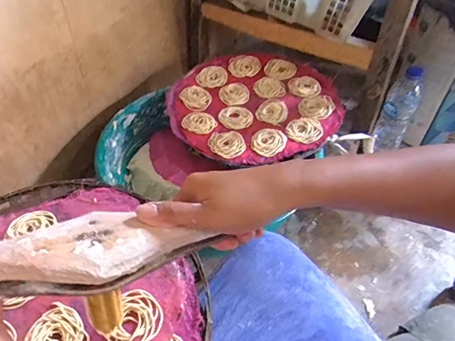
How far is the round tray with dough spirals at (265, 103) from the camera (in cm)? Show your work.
Endpoints: (169, 125), (345, 108)
Real size ≈ 37.2 cm
Apparent size = sqrt((345 - 169)^2 + (125 - 108)^2) = 177 px
Focal length ≈ 400 px
Distance = focal length * real size / apparent size = 400 * 37.2 / 177 = 84.1 cm
